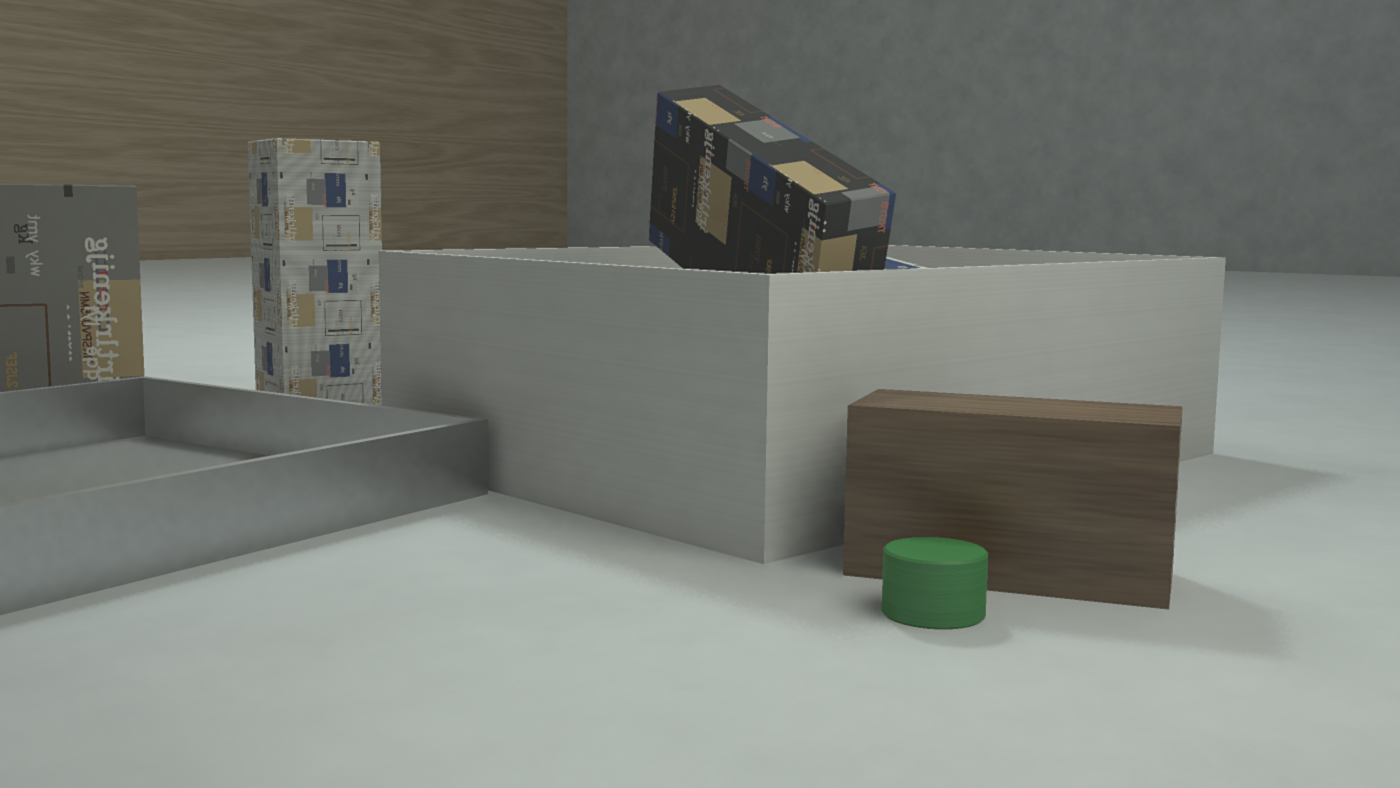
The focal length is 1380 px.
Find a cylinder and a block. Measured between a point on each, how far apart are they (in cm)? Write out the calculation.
Cylinder: pixel (934, 583), depth ≈ 48.6 cm
Block: pixel (1019, 489), depth ≈ 53.0 cm
Gap in the image plane ≈ 5.0 cm
Depth gap = 53.0 − 48.6 = 4.4 cm
Distance = √(gap in the image plane² + depth gap²) = √(5.0² + 4.4²) = 6.7 cm
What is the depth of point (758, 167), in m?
0.66
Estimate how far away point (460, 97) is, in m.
4.13
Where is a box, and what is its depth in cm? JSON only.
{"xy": [316, 267], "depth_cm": 93.4}
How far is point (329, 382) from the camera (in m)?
0.95
